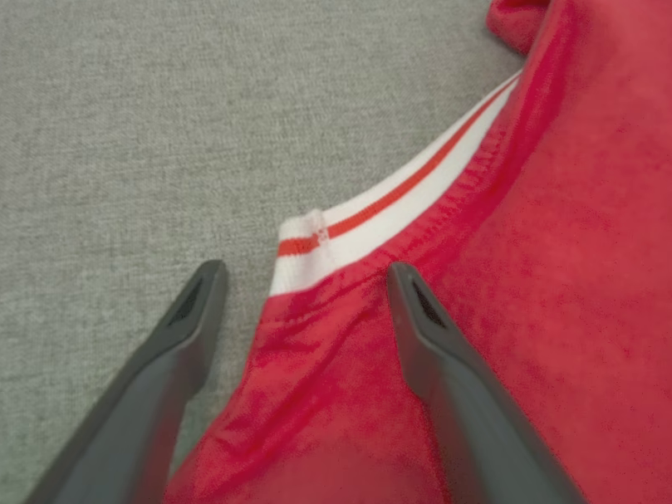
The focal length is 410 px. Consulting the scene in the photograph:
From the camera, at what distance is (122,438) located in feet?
0.196

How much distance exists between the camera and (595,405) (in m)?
0.093

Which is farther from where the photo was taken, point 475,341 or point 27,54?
point 27,54

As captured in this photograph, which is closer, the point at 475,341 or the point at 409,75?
the point at 475,341

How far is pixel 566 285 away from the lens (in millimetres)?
106

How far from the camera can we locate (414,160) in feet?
0.393

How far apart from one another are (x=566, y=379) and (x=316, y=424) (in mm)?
57

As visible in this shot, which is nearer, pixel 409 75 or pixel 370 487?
pixel 370 487

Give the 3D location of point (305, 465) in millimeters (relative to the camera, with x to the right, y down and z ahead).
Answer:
(-6, 44, 83)

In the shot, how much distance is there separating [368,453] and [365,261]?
0.144 ft

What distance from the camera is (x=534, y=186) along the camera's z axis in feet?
0.389

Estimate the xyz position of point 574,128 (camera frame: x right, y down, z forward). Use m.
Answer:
(0.070, -0.037, 0.126)

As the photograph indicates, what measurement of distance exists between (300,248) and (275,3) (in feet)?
0.349

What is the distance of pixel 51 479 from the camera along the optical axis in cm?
5.3

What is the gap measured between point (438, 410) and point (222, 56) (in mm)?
124

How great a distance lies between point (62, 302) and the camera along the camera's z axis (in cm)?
8.8

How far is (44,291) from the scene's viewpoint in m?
0.089

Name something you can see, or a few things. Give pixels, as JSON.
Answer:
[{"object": "striped band", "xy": [394, 203]}]
